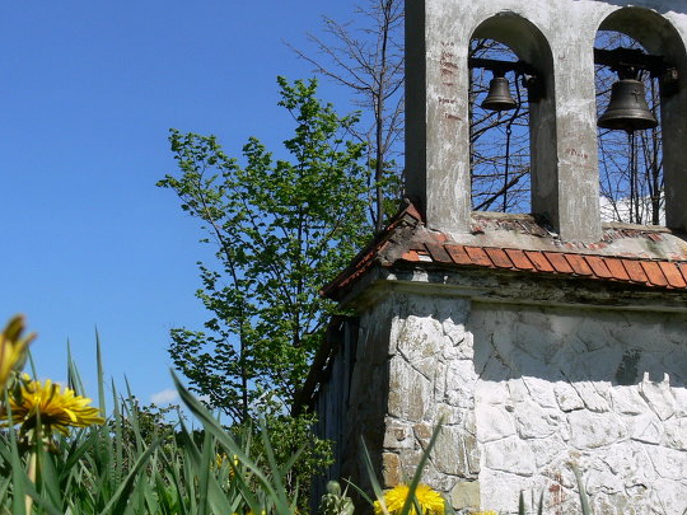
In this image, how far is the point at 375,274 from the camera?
7571 millimetres

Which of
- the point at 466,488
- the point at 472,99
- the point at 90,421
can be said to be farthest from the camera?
the point at 472,99

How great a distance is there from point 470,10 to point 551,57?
0.72 meters

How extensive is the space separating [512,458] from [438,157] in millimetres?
2133

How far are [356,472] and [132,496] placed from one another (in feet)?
22.0

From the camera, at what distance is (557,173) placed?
8200 mm

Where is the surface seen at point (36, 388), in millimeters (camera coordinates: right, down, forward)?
(-328, 139, 1211)

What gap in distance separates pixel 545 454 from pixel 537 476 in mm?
156

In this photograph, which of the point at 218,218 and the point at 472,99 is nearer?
the point at 218,218

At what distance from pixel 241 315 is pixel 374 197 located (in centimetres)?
569

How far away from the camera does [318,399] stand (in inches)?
368

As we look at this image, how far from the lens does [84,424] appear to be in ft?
4.03

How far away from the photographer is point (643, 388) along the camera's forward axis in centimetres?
827

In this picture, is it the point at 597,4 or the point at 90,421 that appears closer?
the point at 90,421

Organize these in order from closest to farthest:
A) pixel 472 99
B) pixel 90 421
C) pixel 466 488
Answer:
pixel 90 421 → pixel 466 488 → pixel 472 99

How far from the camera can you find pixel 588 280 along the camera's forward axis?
25.9ft

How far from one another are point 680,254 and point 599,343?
2.98 feet

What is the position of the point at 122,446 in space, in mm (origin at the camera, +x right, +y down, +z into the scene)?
(-463, 395, 2388)

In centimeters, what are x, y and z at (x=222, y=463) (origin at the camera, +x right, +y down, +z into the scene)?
(-23, 39, 219)

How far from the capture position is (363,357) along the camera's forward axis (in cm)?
812

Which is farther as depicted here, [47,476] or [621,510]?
[621,510]

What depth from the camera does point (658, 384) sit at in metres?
8.32

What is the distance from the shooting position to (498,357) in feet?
26.1
